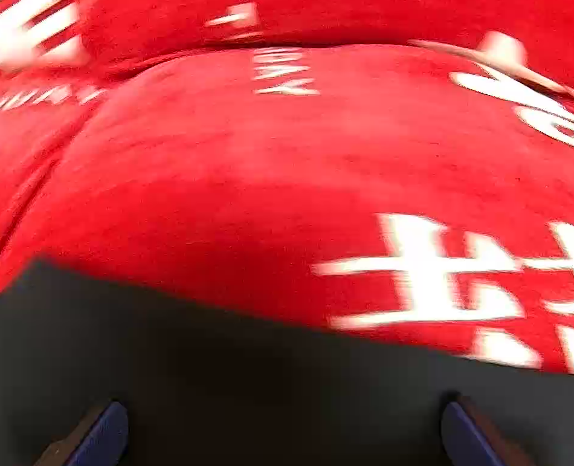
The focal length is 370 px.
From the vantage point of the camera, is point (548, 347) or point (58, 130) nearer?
point (548, 347)

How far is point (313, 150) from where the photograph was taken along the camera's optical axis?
0.220m

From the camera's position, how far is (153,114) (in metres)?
0.273

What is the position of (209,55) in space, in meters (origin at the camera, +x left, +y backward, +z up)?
(0.077, -0.346, 0.184)

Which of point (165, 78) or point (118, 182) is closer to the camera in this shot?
point (118, 182)

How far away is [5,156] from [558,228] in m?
0.433

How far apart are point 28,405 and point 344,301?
135 mm

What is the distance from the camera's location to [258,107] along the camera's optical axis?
26.1 cm

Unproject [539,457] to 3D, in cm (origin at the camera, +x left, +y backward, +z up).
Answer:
(-9.3, -9.3, -7.6)

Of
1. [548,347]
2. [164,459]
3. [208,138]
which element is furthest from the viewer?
[208,138]

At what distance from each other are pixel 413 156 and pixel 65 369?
0.214 meters

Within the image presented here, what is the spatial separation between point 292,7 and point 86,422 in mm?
347

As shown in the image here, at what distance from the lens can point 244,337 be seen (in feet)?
0.390

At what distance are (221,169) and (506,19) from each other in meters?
0.314

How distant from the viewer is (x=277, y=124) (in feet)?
0.795

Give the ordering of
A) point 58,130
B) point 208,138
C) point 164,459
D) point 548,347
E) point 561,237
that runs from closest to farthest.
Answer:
point 164,459 → point 548,347 → point 561,237 → point 208,138 → point 58,130

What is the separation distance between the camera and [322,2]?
29.4 centimetres

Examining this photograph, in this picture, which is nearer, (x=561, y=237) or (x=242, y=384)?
(x=242, y=384)

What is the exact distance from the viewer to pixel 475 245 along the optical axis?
17.1cm

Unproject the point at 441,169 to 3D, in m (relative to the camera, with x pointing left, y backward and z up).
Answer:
(-0.093, -0.210, 0.041)

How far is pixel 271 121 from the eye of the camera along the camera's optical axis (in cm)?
24.5

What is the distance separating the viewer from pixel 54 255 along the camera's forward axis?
7.19 inches

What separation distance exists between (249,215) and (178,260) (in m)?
0.042
